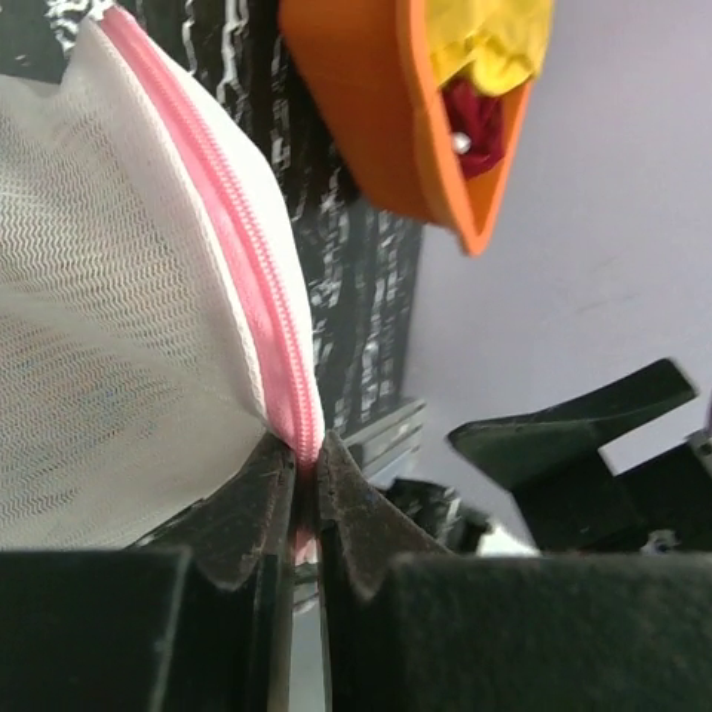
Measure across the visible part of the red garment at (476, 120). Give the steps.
Actual size ~ 7.0 cm
Edges: (466, 80), (489, 168)
Size in pixels = sqrt((489 - 466)**2 + (168 - 80)**2) = 91 px
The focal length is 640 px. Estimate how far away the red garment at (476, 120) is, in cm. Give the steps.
Depth = focal length * actual size / size in pixels = 640 * 7.0 / 91 = 49.2 cm
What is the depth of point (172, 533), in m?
0.09
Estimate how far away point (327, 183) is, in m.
0.50
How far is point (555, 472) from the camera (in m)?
0.31
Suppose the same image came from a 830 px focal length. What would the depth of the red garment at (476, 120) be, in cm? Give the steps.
Depth = focal length * actual size / size in pixels = 830 * 7.0 / 91 = 63.8 cm
